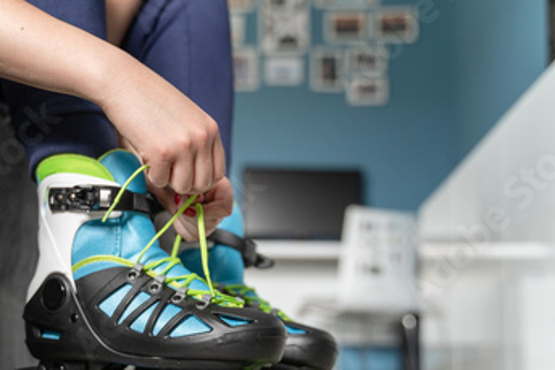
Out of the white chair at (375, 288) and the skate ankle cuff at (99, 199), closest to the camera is the skate ankle cuff.
